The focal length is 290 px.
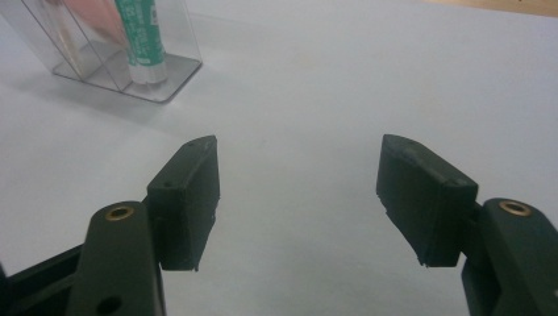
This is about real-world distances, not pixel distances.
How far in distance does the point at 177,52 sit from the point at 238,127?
74 millimetres

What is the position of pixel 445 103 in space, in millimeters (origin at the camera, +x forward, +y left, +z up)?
(208, -122, 40)

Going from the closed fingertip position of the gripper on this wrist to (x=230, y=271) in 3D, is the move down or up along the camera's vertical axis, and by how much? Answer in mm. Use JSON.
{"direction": "down", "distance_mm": 50}

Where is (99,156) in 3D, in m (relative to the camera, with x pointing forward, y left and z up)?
(0.192, 0.121, 0.001)

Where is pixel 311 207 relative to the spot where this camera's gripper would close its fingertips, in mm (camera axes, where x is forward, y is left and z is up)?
(50, -10, -22)

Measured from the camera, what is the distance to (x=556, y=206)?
157 mm

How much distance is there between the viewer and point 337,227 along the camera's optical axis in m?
0.155

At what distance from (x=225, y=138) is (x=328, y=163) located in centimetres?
7.1

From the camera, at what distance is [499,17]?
272 millimetres

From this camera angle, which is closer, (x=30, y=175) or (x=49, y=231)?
(x=49, y=231)

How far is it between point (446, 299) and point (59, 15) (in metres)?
0.271

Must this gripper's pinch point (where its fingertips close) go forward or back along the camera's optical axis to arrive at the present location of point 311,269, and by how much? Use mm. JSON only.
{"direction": "forward", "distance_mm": 30}

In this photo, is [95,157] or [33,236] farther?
[95,157]

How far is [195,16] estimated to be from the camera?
0.301m

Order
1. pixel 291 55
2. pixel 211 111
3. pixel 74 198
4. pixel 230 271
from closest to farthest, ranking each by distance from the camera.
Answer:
1. pixel 230 271
2. pixel 74 198
3. pixel 211 111
4. pixel 291 55

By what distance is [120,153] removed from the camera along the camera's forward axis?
193 mm

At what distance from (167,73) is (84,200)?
0.335 feet

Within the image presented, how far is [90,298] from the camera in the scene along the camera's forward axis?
0.047 meters

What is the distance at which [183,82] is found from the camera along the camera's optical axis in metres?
0.228

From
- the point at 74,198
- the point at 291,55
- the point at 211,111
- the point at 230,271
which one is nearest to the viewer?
the point at 230,271

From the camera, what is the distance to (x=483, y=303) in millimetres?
61

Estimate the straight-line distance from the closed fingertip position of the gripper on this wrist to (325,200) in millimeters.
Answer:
58

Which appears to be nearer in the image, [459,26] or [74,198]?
[74,198]

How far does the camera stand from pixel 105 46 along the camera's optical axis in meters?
0.188

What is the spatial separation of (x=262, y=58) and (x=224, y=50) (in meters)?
0.038

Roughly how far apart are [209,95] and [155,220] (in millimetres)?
168

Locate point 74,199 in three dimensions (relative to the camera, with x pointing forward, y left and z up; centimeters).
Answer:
(17.2, 12.4, -2.5)
